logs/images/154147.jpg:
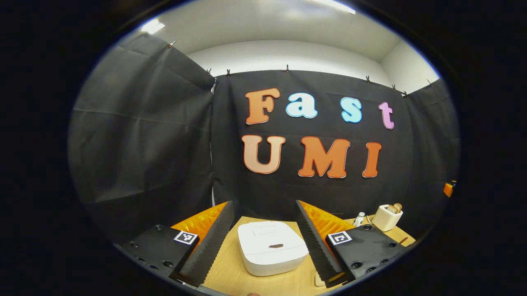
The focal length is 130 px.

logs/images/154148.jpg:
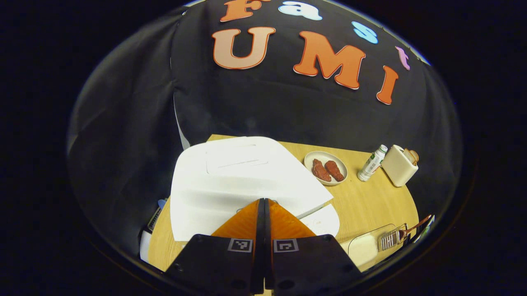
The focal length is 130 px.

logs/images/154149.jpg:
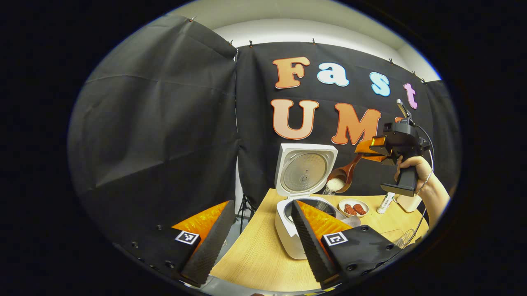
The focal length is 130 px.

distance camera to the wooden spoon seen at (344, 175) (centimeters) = 30.8
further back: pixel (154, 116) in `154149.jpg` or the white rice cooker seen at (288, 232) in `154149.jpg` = pixel (154, 116) in `154149.jpg`
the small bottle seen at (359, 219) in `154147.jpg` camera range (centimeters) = 46.4
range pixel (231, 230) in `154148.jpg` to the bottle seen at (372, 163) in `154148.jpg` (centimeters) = 53.9
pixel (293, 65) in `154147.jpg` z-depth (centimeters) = 99.0
